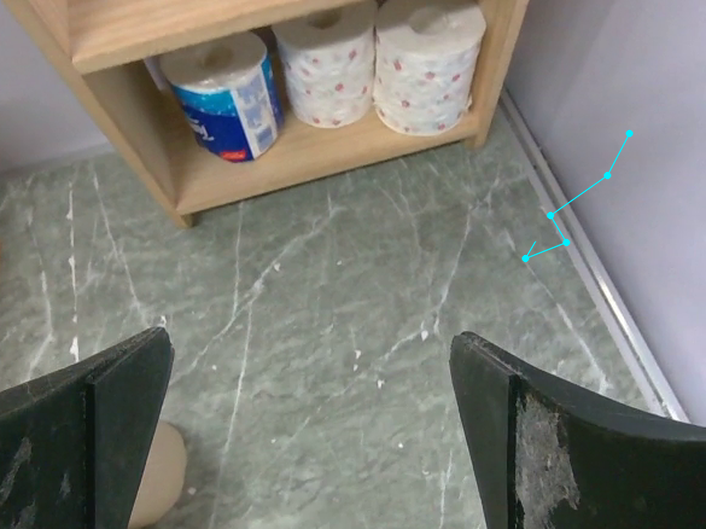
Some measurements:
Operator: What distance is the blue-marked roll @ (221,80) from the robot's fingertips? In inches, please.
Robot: roughly 16.0 inches
